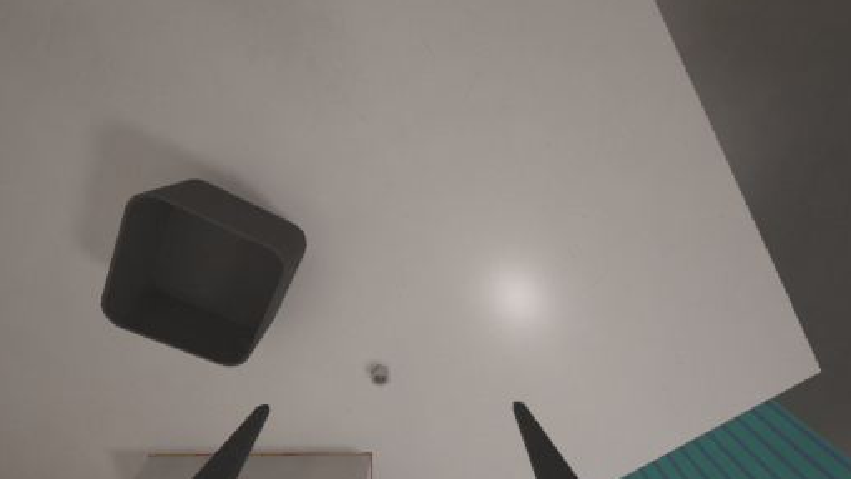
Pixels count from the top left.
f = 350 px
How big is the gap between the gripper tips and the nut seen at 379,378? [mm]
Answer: The gap between the jaw tips and the nut seen at 379,378 is about 184 mm.
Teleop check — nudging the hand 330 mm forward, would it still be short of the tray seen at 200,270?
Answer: no
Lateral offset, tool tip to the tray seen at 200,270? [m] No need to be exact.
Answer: Measured sideways from the fingers, the position of the tray seen at 200,270 is 0.16 m to the left.
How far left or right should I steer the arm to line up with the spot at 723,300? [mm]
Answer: The lateral shift required before the jaws line up with the spot at 723,300 is 279 mm to the right.
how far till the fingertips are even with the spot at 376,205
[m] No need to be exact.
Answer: Looking down the gripper's axis, the fingertips are behind the spot at 376,205 by 0.15 m.
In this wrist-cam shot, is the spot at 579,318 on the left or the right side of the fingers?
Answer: The spot at 579,318 lies to the gripper's right.
